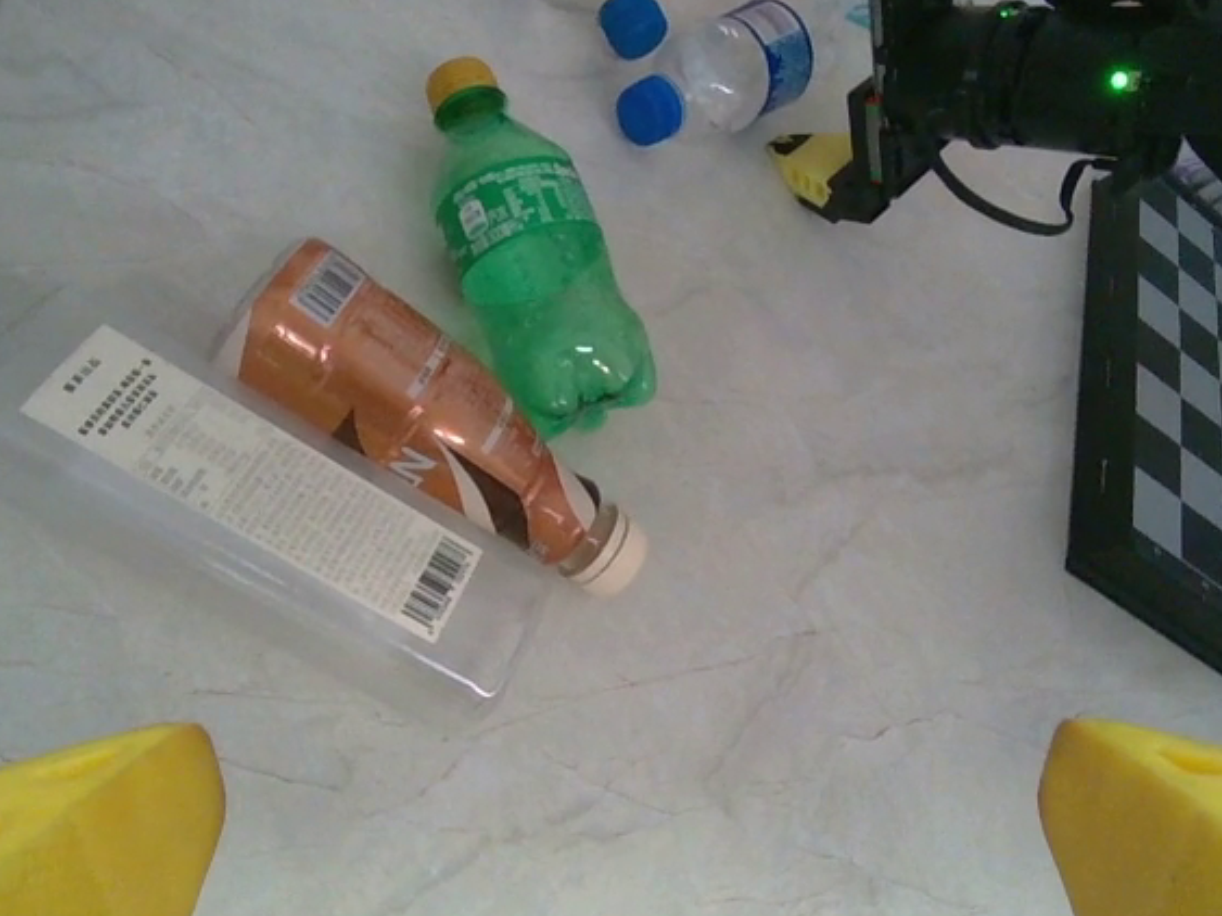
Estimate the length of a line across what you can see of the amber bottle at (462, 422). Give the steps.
Actual size ≈ 15.4 cm
Edges: (255, 296), (635, 527)
Apparent size = √((635 - 255)² + (527 - 296)²) = 445 px
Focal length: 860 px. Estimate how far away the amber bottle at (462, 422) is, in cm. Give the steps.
Depth = focal length · actual size / apparent size = 860 · 15.4 / 445 = 29.8 cm
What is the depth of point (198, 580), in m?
0.276
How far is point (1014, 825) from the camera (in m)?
0.396
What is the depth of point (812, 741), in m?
0.362
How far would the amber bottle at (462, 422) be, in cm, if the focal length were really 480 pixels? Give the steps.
Depth = focal length · actual size / apparent size = 480 · 15.4 / 445 = 16.6 cm
